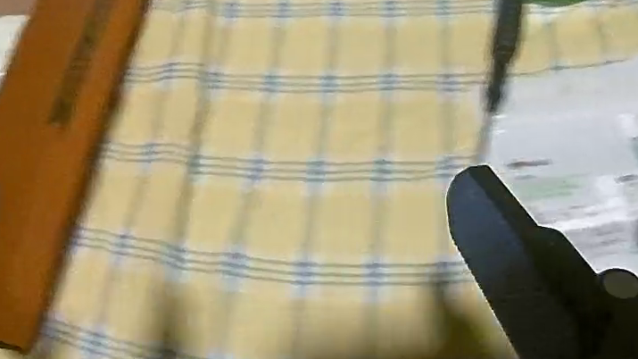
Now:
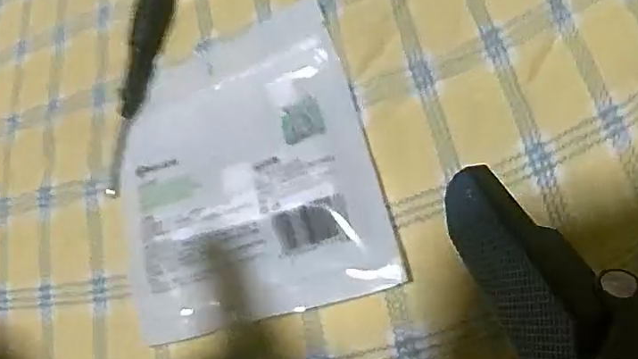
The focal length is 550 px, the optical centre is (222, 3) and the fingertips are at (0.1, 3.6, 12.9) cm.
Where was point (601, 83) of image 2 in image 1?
out of view
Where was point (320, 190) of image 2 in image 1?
out of view
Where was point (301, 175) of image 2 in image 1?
out of view
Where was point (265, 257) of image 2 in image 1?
[625, 251]
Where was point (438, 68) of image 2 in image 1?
out of view
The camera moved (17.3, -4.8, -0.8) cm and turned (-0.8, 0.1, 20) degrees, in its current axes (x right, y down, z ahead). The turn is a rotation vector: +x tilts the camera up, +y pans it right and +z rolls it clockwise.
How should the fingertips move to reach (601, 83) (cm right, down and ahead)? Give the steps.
Same point in image 1: out of view, so can't triangulate
Depth by eye ≈ 15.3 cm
Right of the camera ≈ 12.9 cm
Down from the camera ≈ 2.7 cm
From the fingertips = (right, down, depth) - fingertips = (12.9, 2.7, 15.3) - (0.1, 3.6, 12.9) = (12.8, -0.9, 2.4) cm
Would the fingertips close on that exact spot? no
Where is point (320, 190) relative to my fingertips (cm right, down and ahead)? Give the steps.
Same point in image 1: out of view, so can't triangulate
Depth by eye ≈ 17.3 cm
Right of the camera ≈ 3.3 cm
Down from the camera ≈ 6.2 cm
From the fingertips = (right, down, depth) - fingertips = (3.3, 6.2, 17.3) - (0.1, 3.6, 12.9) = (3.2, 2.6, 4.4) cm
Would the fingertips close on that exact spot? no
